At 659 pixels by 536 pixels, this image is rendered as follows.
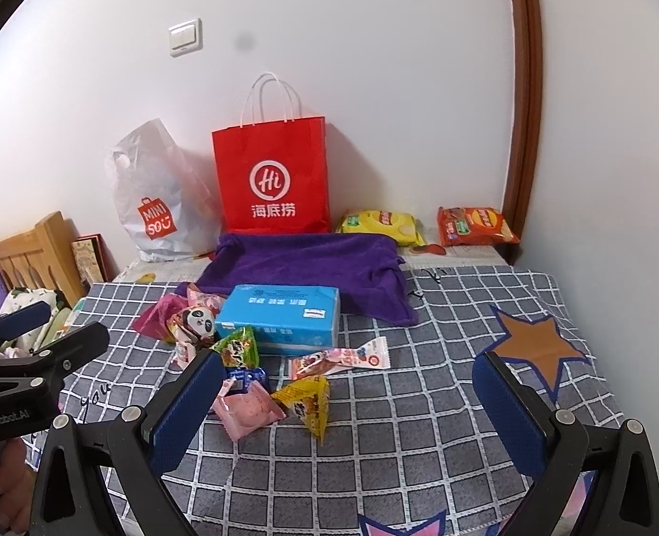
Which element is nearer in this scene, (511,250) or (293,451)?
(293,451)

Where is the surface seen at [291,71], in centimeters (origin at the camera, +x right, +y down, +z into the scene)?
(-9.0, -42.7, 53.3)

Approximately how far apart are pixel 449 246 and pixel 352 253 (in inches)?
9.01

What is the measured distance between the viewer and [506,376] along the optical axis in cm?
8.0

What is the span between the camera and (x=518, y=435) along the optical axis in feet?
0.205

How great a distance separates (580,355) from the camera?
0.976 ft

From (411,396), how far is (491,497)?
152mm

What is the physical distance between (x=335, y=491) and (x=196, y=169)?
0.721 meters

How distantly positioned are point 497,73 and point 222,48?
25.15 inches

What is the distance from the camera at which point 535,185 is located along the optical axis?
56.2 centimetres

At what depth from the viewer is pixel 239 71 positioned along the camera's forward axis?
52.8cm

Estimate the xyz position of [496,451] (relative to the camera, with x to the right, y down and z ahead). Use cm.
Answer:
(16.6, 18.7, 21.8)

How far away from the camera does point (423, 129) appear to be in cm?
59.4

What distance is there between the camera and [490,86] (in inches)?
20.20

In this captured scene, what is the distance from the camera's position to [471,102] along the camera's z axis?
0.544 m

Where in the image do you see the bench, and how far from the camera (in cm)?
(438, 430), 25.7 cm

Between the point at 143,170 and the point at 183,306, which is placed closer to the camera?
the point at 183,306

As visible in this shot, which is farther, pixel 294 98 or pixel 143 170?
pixel 294 98
